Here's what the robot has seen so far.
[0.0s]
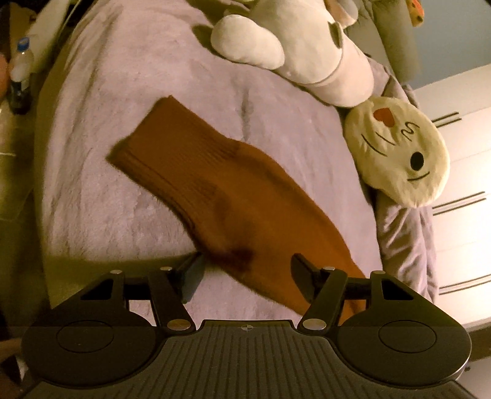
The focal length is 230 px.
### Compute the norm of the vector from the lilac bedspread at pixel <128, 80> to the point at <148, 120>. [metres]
0.042 meters

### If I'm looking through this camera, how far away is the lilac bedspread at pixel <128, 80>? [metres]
0.142 meters

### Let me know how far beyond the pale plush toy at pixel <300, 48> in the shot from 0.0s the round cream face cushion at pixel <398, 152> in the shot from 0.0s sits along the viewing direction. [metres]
0.188 meters

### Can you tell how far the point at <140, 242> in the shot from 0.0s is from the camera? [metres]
0.131 meters

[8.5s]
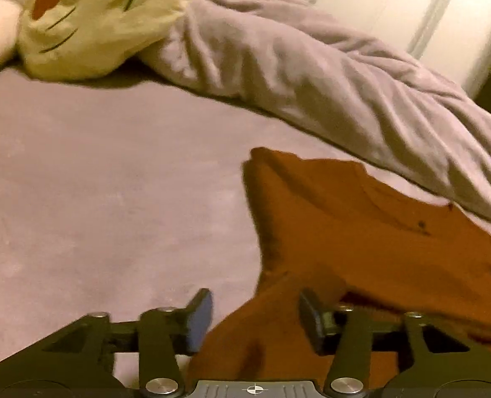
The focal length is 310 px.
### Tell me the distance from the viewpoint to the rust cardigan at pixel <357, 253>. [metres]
0.293 meters

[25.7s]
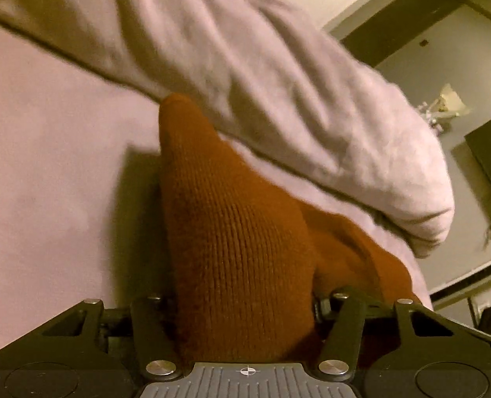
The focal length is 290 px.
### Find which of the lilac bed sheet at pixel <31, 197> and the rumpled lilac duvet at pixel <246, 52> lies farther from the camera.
the rumpled lilac duvet

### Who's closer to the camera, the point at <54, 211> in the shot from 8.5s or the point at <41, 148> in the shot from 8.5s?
the point at <54, 211> in the shot from 8.5s

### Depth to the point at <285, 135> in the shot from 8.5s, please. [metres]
0.442 meters

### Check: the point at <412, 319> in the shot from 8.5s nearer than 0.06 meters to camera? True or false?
false

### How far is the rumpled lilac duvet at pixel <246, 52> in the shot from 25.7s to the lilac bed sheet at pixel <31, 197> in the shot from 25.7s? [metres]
0.260 meters

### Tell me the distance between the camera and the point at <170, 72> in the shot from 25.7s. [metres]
0.261 meters

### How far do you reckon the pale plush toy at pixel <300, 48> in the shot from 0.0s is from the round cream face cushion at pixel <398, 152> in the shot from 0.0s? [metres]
0.349 meters

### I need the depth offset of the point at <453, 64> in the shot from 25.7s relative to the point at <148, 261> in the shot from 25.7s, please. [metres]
1.783 meters

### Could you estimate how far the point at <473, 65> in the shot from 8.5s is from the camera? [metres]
1.645 meters

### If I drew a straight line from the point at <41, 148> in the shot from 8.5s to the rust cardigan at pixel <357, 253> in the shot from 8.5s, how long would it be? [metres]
0.354 meters

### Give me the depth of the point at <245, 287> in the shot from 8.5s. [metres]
0.237 meters

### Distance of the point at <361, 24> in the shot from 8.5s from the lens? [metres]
1.769 meters

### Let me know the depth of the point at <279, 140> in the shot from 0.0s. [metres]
0.270 meters

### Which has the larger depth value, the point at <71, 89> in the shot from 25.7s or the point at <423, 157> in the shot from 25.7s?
the point at <423, 157> in the shot from 25.7s

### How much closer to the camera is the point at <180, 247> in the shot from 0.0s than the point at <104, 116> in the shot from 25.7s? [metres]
0.075 meters

